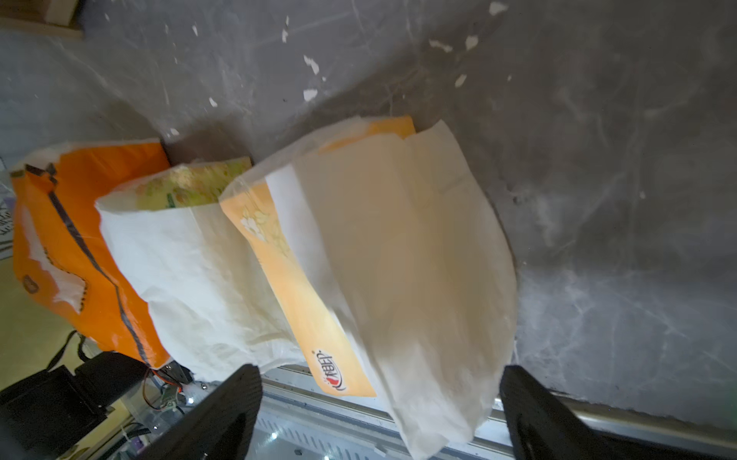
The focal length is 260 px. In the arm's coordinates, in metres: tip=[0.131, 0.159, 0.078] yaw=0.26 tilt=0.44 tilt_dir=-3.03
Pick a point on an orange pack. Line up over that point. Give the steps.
Orange pack: pixel (70, 276)
Spot straight below the gripper: (378, 378)
Error right in the image ≈ -0.240 m
Error up in the image ≈ -0.018 m (measured in the arm's xy plane; from this camera angle, the point appears above the landing spot)
Image right, in the arm's axes = (cos(yaw), sin(yaw)) = (cos(0.26), sin(0.26)) = (0.966, 0.257)
Image up, in the arm's axes = (-sin(yaw), cos(yaw)) = (-0.257, 0.966)
Move = error right × image right + error up × image up = -0.240 × (0.966, 0.257) + (-0.018) × (-0.257, 0.966) = (-0.227, -0.079) m
New position = tip + move = (0.131, 0.159) + (-0.227, -0.079) = (-0.096, 0.080) m
Distance to move = √((-0.227)² + (-0.079)²) = 0.240 m
Lined up before moving (within 0.02 m)? 0.240 ≥ 0.02, so no
